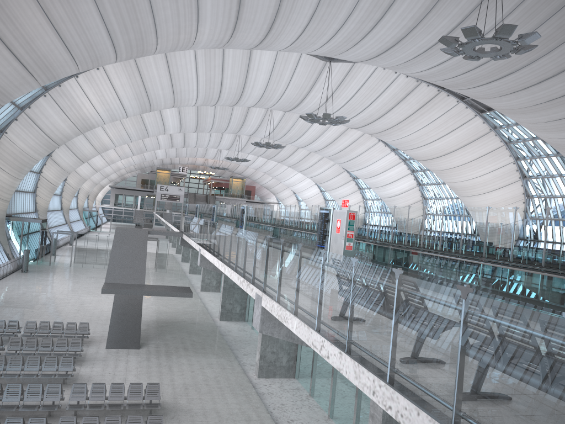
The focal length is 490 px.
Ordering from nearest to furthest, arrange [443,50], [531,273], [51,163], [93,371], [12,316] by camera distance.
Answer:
[531,273] < [93,371] < [443,50] < [12,316] < [51,163]

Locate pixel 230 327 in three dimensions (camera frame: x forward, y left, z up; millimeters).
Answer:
(27649, 2946, -6532)

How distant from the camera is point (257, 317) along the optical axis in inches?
369

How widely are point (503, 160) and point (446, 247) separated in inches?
1478

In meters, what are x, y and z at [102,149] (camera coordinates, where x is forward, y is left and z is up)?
(59.00, 21.72, 7.48)

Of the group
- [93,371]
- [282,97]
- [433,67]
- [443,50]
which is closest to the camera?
[93,371]

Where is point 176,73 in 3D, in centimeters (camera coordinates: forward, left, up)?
(3867, 839, 1097)

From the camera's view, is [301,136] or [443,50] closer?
[443,50]

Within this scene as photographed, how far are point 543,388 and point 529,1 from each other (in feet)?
88.0

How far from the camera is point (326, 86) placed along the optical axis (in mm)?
42468

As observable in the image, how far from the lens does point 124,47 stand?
2477cm

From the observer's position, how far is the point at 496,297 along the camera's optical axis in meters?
3.26

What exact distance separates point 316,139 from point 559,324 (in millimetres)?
61787

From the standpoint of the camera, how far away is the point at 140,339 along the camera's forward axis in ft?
76.0

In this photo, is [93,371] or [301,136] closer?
[93,371]

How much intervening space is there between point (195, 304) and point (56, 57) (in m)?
17.3

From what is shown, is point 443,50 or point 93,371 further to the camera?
point 443,50

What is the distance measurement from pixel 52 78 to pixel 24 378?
50.2ft

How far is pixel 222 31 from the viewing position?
84.8 feet

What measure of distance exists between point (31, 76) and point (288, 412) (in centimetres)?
1934

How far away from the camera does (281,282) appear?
8033 mm

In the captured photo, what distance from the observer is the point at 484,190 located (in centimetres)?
5062

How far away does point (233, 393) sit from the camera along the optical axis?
1740 centimetres
